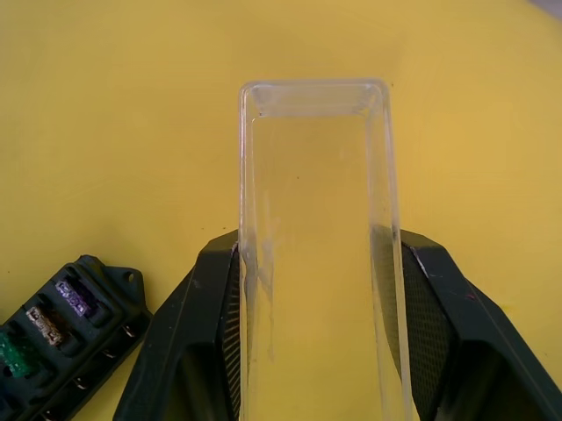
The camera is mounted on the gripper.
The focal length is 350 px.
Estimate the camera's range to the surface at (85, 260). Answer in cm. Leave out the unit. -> 15.5
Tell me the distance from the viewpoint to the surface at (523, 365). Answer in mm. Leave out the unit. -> 57
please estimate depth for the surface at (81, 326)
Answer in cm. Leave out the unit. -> 13.9
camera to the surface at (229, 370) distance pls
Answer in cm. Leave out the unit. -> 6.4
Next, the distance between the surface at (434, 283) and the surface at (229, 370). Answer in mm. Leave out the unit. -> 43
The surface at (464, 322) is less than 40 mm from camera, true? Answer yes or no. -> no
